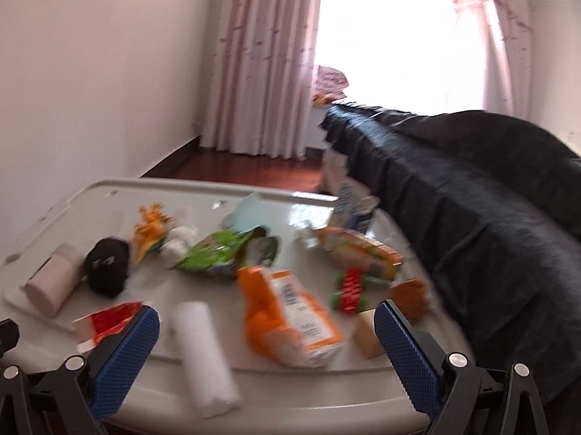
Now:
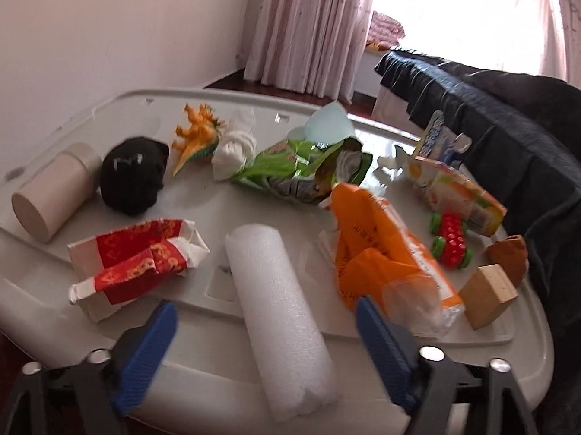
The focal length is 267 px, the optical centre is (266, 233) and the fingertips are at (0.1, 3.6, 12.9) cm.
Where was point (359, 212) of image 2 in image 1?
[256, 287]
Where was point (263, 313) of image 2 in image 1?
[192, 356]
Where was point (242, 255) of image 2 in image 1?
[181, 322]
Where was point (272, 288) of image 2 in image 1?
[199, 341]
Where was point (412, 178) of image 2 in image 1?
[321, 245]
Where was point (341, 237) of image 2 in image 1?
[245, 304]
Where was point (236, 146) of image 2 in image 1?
[177, 241]
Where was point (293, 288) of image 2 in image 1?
[213, 340]
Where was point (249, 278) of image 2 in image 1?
[185, 336]
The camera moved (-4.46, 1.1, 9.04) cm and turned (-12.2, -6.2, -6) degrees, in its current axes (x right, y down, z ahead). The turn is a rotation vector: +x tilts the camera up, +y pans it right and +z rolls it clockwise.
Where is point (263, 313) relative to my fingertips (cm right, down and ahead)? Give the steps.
Same point in image 1: (192, 356)
Lens distortion: too large to triangulate
Depth ≈ 12.9 cm
Right of the camera = (x - centre x) * depth / focal length = (263 - 266) * 12.9 / 267 = -0.1 cm
Down from the camera = (y - centre y) * depth / focal length = (313 - 233) * 12.9 / 267 = 3.9 cm
Offset = (right, down, depth) - fingertips = (-0.1, 3.9, 12.9) - (0.1, 3.6, 12.9) = (-0.2, 0.3, 0.0) cm
Between the fingers? yes
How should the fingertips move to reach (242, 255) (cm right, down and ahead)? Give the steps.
Same point in image 1: (181, 322)
Lens distortion: too large to triangulate
Depth ≈ 15.8 cm
Right of the camera = (x - centre x) * depth / focal length = (242 - 266) * 15.8 / 267 = -1.4 cm
Down from the camera = (y - centre y) * depth / focal length = (255 - 233) * 15.8 / 267 = 1.3 cm
Offset = (right, down, depth) - fingertips = (-1.4, 1.3, 15.8) - (0.1, 3.6, 12.9) = (-1.5, -2.3, 2.9) cm
Between the fingers? no
